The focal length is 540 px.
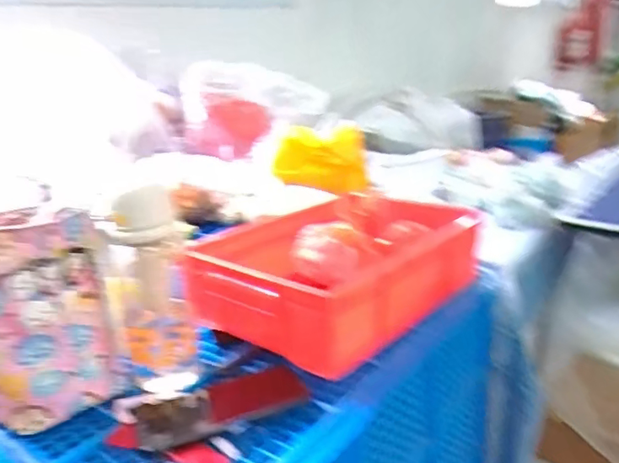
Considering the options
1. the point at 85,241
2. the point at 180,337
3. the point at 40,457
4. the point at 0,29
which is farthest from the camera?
the point at 0,29

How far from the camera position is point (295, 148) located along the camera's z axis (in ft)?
3.762

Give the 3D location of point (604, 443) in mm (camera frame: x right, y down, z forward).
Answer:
(501, 361, 913)

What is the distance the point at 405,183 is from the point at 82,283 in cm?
79.9

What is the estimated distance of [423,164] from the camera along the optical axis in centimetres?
119.9

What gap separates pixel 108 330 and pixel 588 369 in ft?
2.565

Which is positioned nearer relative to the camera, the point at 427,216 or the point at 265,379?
the point at 265,379

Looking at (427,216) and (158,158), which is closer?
(427,216)

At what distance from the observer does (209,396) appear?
0.592m

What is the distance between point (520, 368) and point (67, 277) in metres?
0.649

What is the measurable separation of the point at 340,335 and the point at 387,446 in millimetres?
144

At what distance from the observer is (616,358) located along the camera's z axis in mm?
904

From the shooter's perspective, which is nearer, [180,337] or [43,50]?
[180,337]

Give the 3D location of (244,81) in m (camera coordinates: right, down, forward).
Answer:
(-0.149, -0.343, 1.225)

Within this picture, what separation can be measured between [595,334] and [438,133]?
1.102m

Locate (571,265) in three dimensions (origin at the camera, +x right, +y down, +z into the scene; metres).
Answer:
(0.459, 0.060, 0.942)

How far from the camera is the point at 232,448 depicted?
1.593 ft

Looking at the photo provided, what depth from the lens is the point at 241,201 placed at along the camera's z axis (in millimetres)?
1081

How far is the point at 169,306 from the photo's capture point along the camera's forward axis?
635mm

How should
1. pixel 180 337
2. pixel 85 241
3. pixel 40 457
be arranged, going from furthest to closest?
1. pixel 180 337
2. pixel 85 241
3. pixel 40 457

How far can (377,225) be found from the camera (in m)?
0.732

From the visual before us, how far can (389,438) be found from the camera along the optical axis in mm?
596

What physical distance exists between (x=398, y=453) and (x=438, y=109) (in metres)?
1.461
